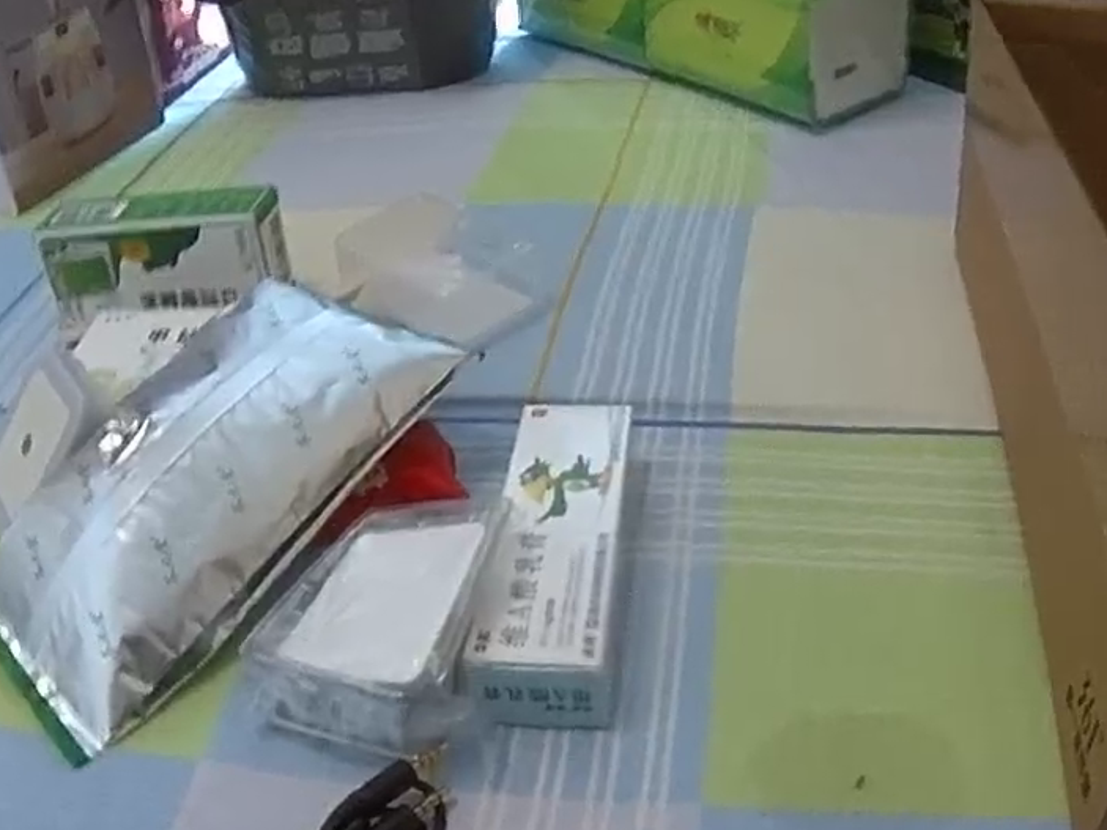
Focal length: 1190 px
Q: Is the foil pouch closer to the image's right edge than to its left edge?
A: no
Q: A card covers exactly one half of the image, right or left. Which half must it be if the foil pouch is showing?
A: right
